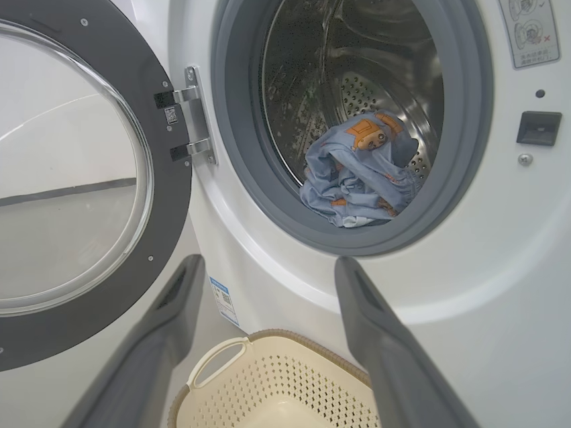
Operator: Compare the spot at pixel (235,196) with the spot at pixel (92,243): which one is closer to the camera?
Robot: spot at pixel (92,243)
Operator: what depth is the spot at pixel (188,28) at
(in inches) Leave out the unit.
Robot: 17.5
Operator: Depth reading at the spot at pixel (324,385)? (in inches) Leave out the unit.
Robot: 19.8
Operator: Give me the range from the camera to the spot at pixel (427,324). (in inches) Leave out the unit.
Robot: 13.4
Operator: Which one is less deep in the scene, the spot at pixel (32,193) or the spot at pixel (455,284)?
Robot: spot at pixel (455,284)
Operator: Give the 3D distance separating the spot at pixel (235,196) and the spot at pixel (188,28). (in inches) Leave out the unit.
Robot: 9.5
